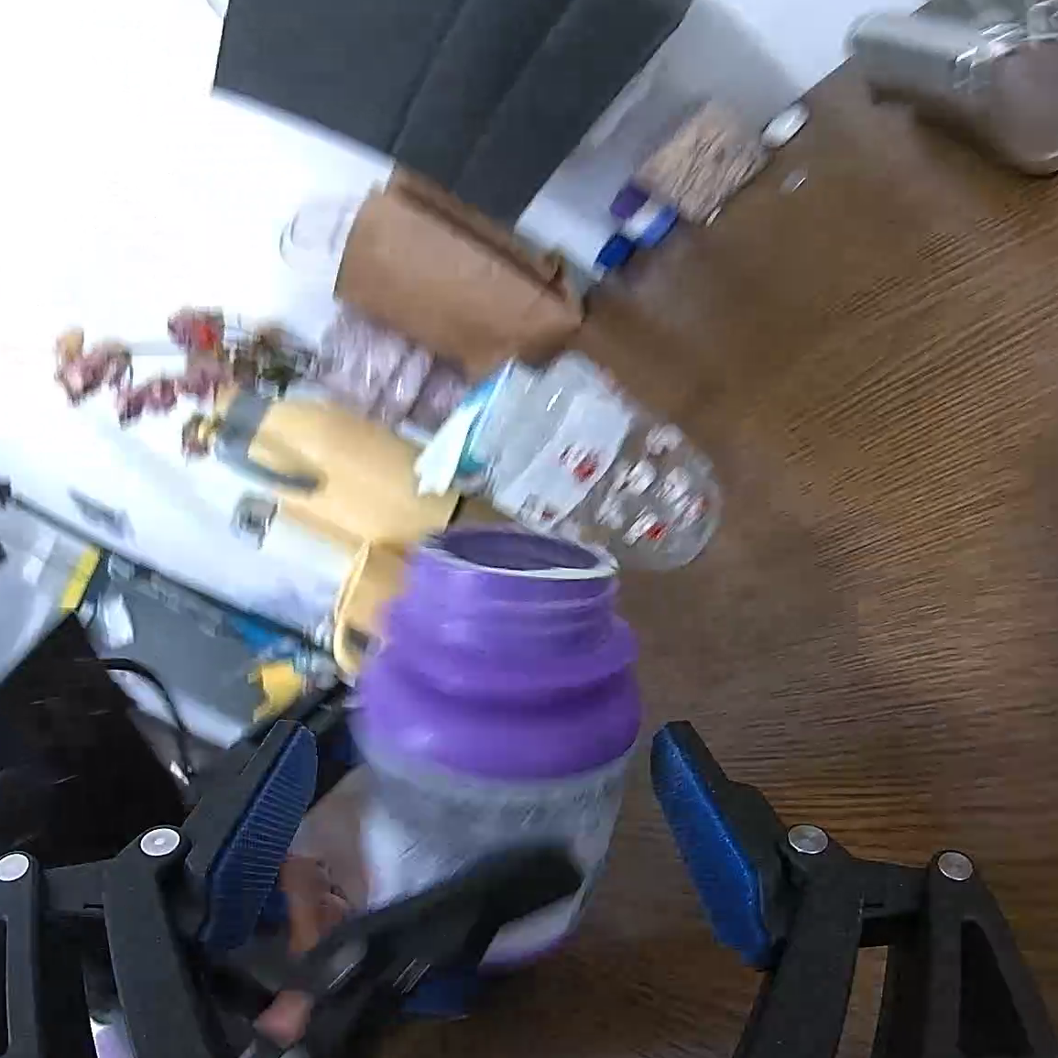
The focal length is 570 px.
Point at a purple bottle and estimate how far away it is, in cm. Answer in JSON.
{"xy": [499, 696], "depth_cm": 10.3}
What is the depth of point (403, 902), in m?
0.099
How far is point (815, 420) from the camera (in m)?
0.200
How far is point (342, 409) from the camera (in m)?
0.625
